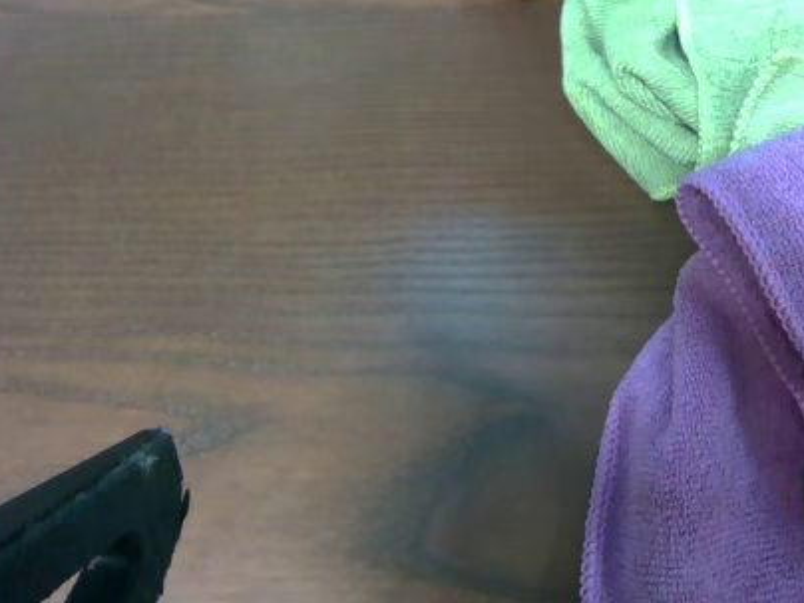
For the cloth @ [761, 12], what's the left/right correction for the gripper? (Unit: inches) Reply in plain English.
3.6 inches to the right.

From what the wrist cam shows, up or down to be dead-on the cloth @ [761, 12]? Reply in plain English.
The answer is up.

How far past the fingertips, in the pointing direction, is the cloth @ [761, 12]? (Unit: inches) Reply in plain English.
Roughly 6.1 inches ahead of the tips.

